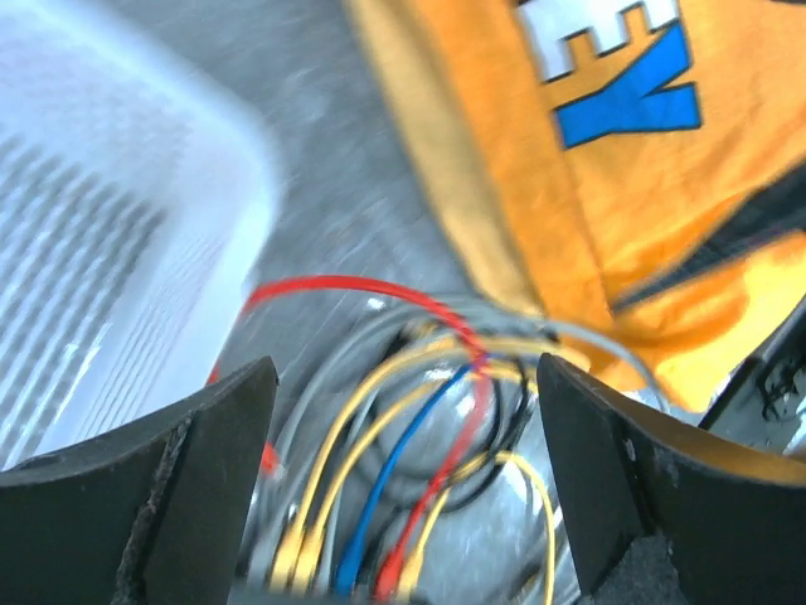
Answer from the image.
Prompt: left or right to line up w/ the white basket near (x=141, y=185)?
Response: I'm going with left.

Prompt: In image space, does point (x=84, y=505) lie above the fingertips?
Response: No.

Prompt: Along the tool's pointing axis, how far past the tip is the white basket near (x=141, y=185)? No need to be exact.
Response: I'd say 0.15 meters.

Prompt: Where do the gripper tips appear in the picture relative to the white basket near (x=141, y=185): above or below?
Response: The gripper tips appear below the white basket near (x=141, y=185) in the picture.

